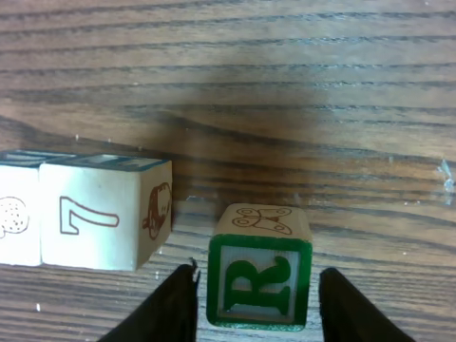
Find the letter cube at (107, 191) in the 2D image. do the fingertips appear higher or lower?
The fingertips are lower in the 2D image.
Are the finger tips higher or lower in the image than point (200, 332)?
The finger tips are higher in the image.
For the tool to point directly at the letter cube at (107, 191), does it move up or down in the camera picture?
Move up in the image.
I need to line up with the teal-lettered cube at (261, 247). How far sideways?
Estimate: 1 mm to the left.
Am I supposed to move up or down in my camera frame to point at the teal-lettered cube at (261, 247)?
Shift up.
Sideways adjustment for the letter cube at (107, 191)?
That's 45 mm to the left.
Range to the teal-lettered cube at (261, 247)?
It's about 81 mm away.
